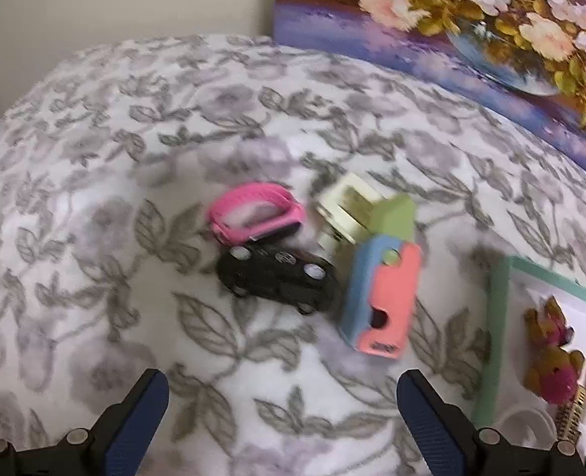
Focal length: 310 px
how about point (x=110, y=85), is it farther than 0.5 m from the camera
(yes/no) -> no
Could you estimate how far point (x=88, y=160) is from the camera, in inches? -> roughly 10.6 in
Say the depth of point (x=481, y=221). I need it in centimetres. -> roughly 23.5 cm
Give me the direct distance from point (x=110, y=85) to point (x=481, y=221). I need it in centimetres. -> roughly 48.9 cm
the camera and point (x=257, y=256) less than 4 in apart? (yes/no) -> no
